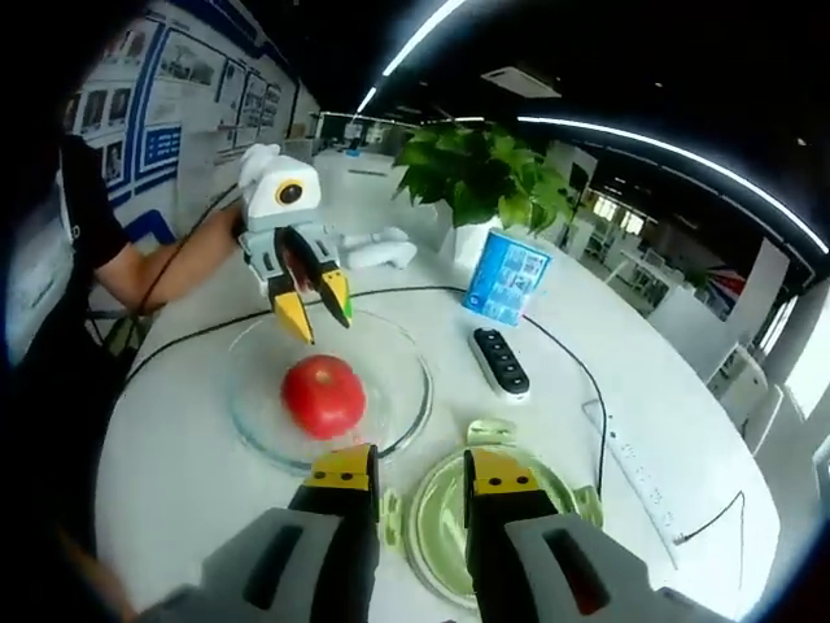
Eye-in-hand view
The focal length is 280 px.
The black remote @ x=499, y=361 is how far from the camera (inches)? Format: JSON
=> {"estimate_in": 13.3}
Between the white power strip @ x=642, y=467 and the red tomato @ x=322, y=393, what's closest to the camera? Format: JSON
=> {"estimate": "red tomato"}
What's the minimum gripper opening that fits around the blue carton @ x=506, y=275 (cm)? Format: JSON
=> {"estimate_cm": 9.9}
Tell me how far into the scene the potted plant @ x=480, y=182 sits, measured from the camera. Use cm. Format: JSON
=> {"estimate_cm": 44.5}
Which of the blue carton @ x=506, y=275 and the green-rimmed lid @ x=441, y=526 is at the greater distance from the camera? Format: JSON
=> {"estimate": "blue carton"}
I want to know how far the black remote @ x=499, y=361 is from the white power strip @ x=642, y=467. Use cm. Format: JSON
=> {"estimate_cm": 26.5}
